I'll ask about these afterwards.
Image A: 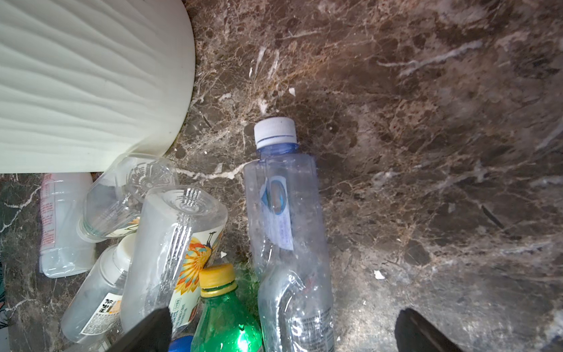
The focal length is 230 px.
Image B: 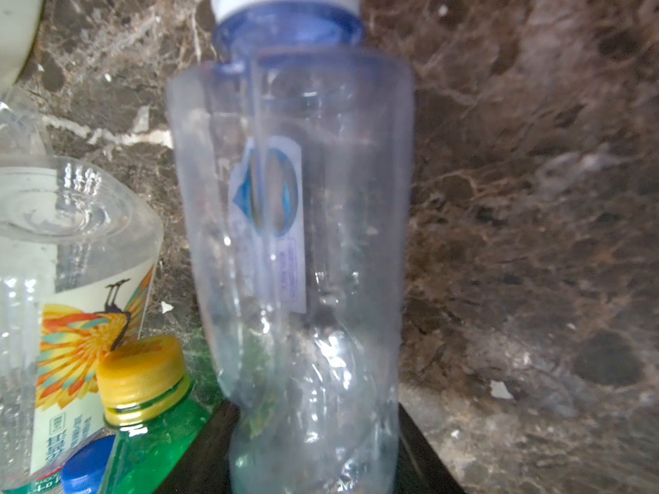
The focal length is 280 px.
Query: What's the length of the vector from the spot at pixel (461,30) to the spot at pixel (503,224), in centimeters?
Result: 5.4
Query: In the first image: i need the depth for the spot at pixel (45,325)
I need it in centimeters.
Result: 40.0
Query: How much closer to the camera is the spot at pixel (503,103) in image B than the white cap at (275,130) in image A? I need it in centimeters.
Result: 8.0
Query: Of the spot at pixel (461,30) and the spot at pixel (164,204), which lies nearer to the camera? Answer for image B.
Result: spot at pixel (461,30)
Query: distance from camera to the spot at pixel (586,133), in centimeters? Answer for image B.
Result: 8.1
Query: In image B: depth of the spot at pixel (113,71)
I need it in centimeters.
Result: 11.7
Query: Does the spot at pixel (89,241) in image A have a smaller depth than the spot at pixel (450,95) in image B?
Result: No.
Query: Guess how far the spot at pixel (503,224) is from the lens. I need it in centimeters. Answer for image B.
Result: 9.1
